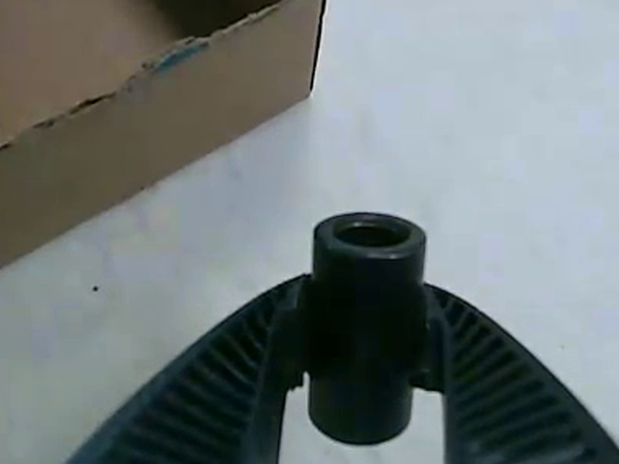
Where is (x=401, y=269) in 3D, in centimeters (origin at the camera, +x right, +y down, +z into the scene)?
(1.5, 0.6, 11.8)

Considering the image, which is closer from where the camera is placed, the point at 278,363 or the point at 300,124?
the point at 278,363

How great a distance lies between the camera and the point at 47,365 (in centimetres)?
18.0

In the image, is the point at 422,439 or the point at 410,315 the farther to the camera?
the point at 422,439

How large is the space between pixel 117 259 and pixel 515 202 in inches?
4.34

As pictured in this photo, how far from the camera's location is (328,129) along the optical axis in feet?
0.668

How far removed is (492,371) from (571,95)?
0.447 feet

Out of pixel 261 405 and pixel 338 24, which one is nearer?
pixel 261 405

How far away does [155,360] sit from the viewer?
7.09 inches

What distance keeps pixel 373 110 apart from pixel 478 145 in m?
0.033

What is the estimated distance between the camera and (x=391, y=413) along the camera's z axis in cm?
12.9

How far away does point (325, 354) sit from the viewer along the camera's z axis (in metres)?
0.126

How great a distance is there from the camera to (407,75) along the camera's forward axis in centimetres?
21.2

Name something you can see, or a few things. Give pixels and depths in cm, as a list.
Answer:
- upright black sleeve (368, 263): 11.6 cm

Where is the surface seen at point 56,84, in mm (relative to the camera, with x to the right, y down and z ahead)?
(-70, -42, 205)

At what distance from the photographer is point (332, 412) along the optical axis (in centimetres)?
13.0

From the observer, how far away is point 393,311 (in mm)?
120

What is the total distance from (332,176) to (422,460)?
7.9 centimetres
